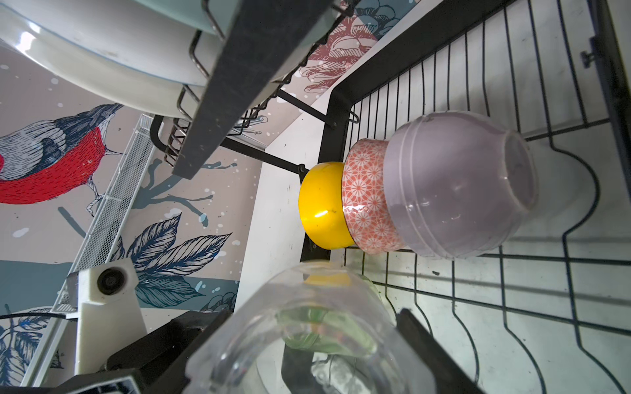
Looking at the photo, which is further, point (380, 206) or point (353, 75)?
point (353, 75)

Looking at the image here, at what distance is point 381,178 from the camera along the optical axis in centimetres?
18.7

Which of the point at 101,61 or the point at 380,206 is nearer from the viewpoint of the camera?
the point at 101,61

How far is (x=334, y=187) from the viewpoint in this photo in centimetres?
25.2

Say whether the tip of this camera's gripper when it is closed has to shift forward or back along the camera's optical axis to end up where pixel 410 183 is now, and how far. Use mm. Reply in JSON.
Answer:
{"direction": "forward", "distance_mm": 56}

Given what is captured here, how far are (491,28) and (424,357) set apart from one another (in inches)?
12.37

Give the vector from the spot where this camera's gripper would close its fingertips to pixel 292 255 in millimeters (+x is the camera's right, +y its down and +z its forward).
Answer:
(-45, 73, 377)

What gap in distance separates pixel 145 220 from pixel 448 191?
749 mm

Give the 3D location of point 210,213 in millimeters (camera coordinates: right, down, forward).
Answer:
(-344, 63, 732)

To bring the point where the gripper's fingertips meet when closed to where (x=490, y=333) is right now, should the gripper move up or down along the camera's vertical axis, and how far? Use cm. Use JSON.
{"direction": "down", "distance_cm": 5.9}

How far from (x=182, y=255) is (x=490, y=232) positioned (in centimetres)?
74.1

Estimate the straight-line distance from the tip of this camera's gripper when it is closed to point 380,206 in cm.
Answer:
11.5

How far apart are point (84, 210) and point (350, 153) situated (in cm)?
71.0

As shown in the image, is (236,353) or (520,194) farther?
(520,194)

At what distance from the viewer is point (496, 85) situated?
224mm

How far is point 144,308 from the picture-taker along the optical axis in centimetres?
58.5

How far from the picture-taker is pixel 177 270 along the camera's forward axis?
2.118 ft

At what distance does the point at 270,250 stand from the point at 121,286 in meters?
0.369

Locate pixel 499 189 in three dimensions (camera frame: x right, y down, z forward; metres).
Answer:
(0.109, -0.002, 0.131)

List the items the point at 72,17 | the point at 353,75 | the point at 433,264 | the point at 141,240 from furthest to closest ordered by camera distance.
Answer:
the point at 141,240, the point at 353,75, the point at 433,264, the point at 72,17

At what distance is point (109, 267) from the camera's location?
0.652 ft

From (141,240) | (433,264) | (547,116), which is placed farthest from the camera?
(141,240)

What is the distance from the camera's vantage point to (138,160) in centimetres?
59.3

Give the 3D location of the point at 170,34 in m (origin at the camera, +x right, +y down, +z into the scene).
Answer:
(-0.056, -0.057, 0.085)

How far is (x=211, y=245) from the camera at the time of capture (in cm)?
71.3

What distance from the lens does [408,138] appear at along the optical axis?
0.160 metres
